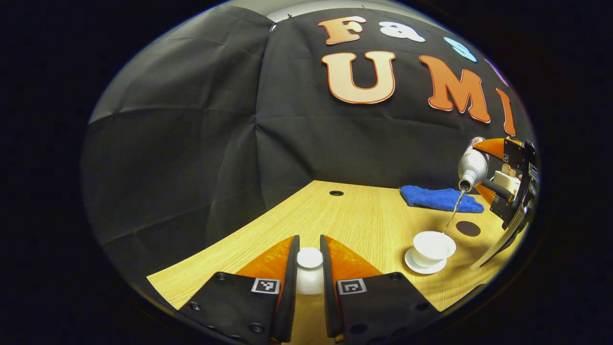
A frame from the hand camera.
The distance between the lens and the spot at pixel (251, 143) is 25.8 in.
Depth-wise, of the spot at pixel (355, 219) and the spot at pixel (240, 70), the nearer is the spot at pixel (355, 219).
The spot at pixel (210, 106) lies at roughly 16.0 in from the camera.
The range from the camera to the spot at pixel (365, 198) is 20.6 in.
